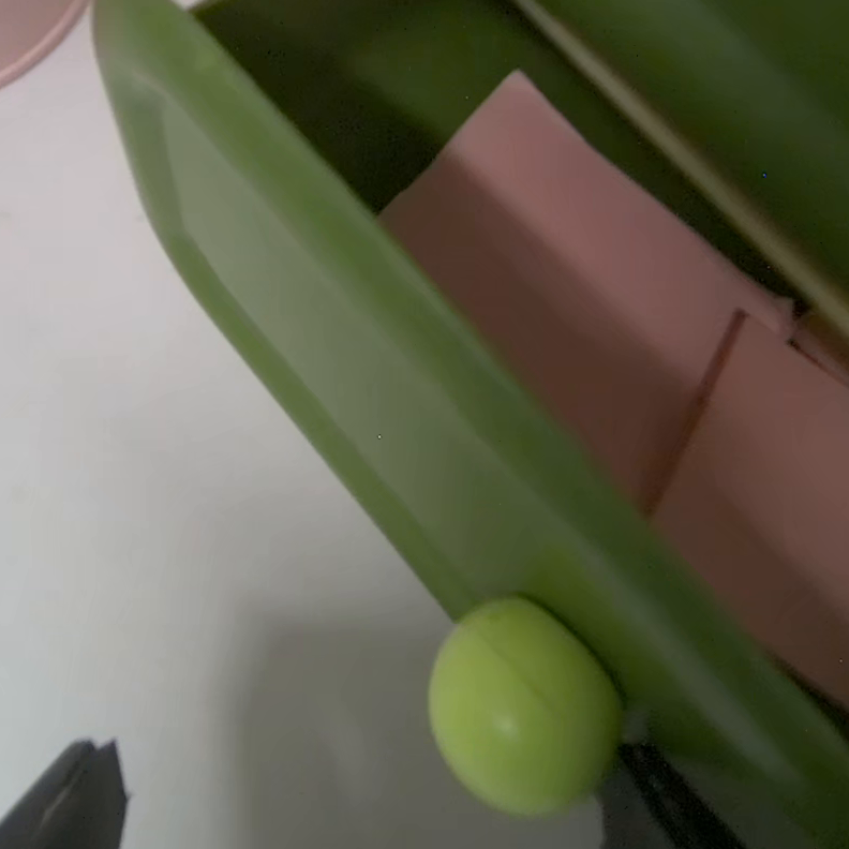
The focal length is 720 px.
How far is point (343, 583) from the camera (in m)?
0.132
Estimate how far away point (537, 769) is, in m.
0.080
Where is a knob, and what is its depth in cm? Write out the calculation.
Pixel: (521, 708)
Opposite edges: (456, 776), (585, 646)
Apparent size = √((585 - 456)² + (776 - 646)²) = 183 px
Real size ≈ 2.1 cm
Distance from the camera = focal length × real size / apparent size = 720 × 2.1 / 183 = 8.3 cm
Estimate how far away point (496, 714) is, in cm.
8.1
